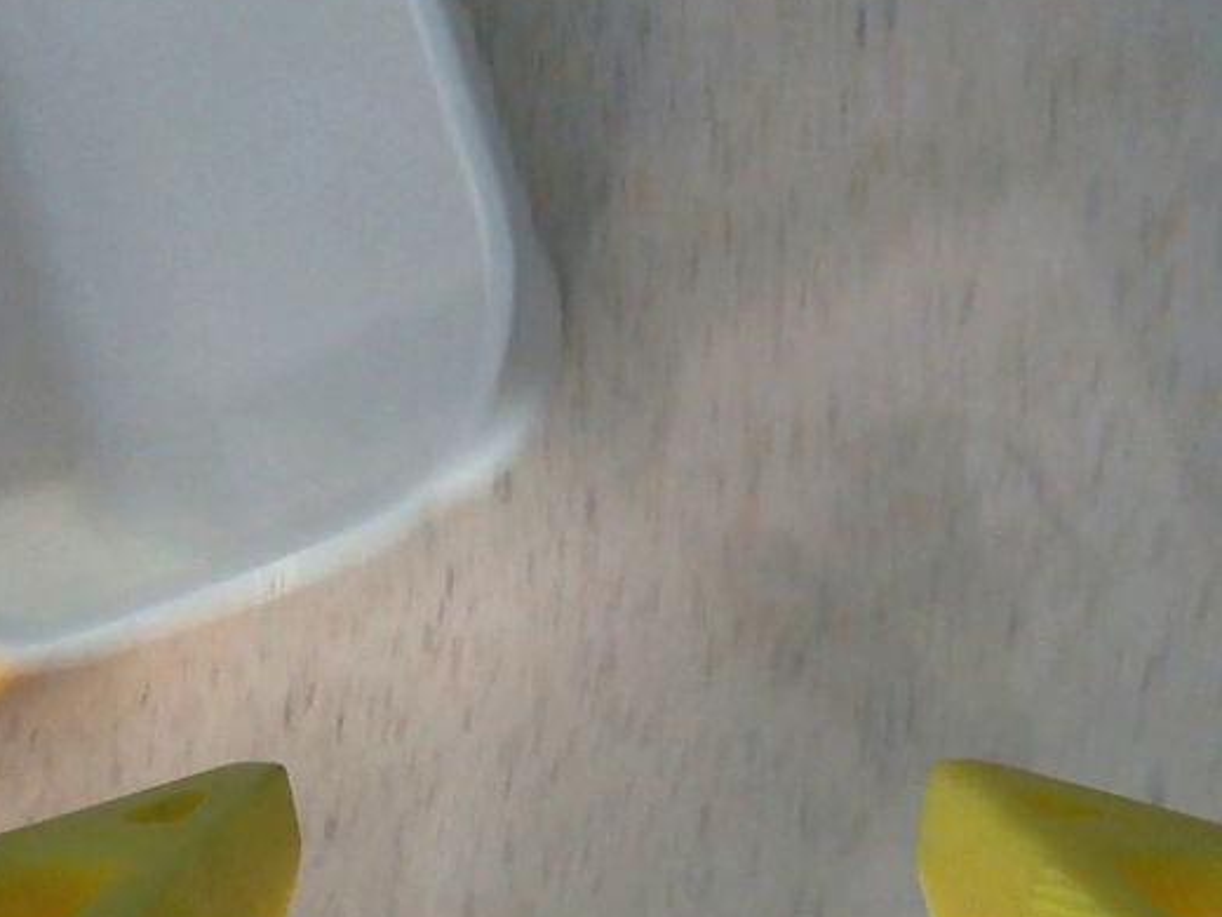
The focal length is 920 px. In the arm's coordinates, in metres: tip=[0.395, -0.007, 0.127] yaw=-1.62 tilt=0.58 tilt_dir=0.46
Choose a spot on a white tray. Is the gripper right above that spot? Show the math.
White tray: at (139, 245)
Spot straight below the gripper: (762, 641)
Offset right in the picture ≈ -0.167 m
Offset up in the picture ≈ 0.103 m
Picture right, in the arm's axes = (cos(yaw), sin(yaw)) = (cos(-1.62), sin(-1.62)) = (-0.049, -0.999)
Picture up, in the arm's axes = (-sin(yaw), cos(yaw)) = (0.999, -0.049)
Move = offset right × picture right + offset up × picture up = -0.167 × (-0.049, -0.999) + 0.103 × (0.999, -0.049) = (0.111, 0.162) m
New position = tip + move = (0.395, -0.007) + (0.111, 0.162) = (0.506, 0.155) m
Length of the move = √(0.111² + 0.162²) = 0.196 m
Lined up (within 0.02 m)? 0.196 ≥ 0.02, so no
